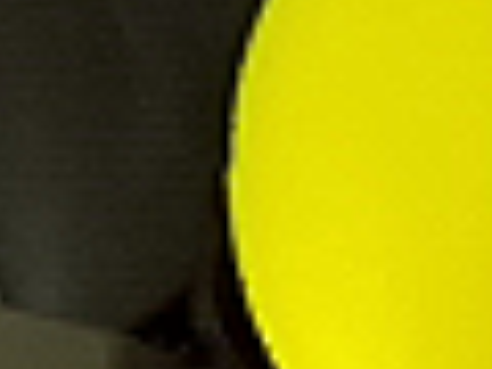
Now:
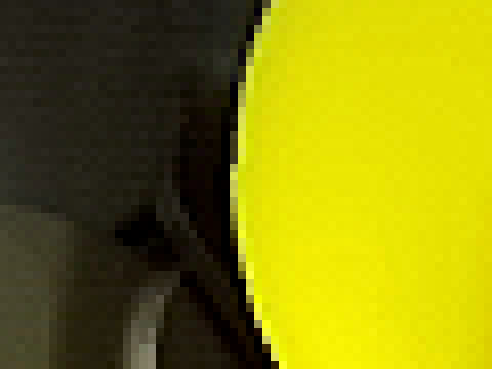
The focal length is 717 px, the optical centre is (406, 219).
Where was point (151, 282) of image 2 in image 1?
out of view
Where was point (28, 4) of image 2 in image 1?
[79, 101]
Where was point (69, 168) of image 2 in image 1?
[113, 252]
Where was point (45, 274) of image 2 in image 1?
out of view
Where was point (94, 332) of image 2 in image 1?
out of view
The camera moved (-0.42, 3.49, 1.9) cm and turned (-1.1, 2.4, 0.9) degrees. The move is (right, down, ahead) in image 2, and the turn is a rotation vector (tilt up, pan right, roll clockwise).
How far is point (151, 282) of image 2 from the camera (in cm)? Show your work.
Same point in image 1: out of view, so can't triangulate
Estimated depth ≈ 23.1 cm
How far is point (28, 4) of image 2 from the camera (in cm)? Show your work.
Same point in image 1: (79, 101)
Lens distortion: small
Corrected for the turn = (79, 101) rotated by (1.1, -2.4, -0.9) degrees = (39, 90)
Parallax in y = 90 - 4 = 86 px
Pixels from centre = 90 - 219 = -129 px
Depth = (focal length × move down - pixels from centre × move ahead) / parallax = (717 × 3.49 - (-129) × 1.9) / 86 = (2502.33 - (-245.1)) / 86 = 2747.43 / 86 = 31.9 cm
